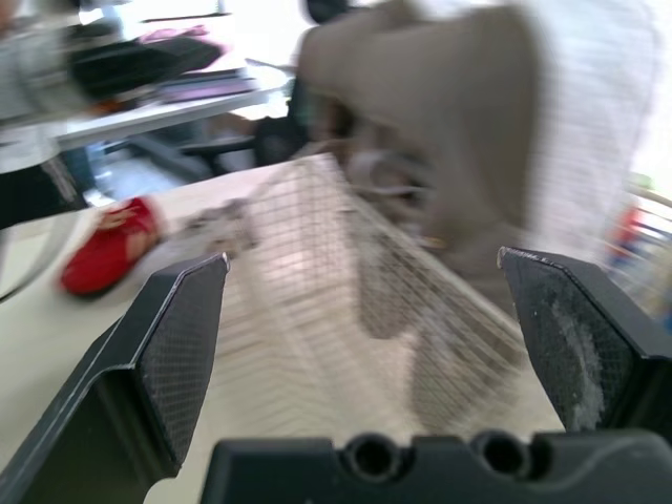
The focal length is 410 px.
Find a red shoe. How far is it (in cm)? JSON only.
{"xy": [127, 233], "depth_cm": 51.3}
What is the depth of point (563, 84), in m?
0.14
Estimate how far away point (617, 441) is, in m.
0.05
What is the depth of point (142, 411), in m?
0.06
